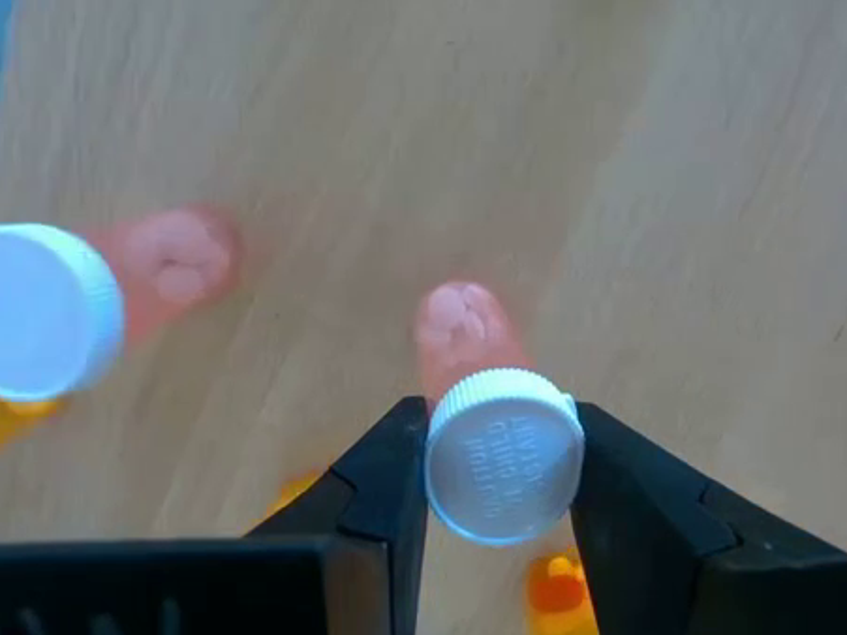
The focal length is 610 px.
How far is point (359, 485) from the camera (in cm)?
7.1
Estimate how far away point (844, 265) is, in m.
0.147
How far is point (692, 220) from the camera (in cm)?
14.5
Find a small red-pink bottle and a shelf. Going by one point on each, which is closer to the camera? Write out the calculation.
Small red-pink bottle: at (476, 386), depth ≈ 9.3 cm
Shelf: at (750, 190), depth ≈ 14.3 cm
Comparison: 9.3 < 14.3
Closer to the camera: small red-pink bottle
